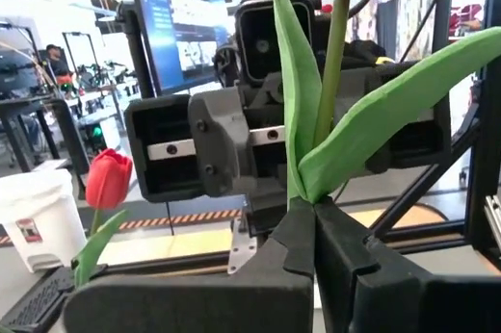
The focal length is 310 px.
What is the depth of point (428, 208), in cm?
66.6
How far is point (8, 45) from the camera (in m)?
3.846
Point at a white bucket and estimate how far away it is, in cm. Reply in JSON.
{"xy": [27, 198], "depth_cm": 179.4}
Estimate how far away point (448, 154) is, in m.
0.178
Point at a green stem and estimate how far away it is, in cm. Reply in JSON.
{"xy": [331, 79], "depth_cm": 9.7}
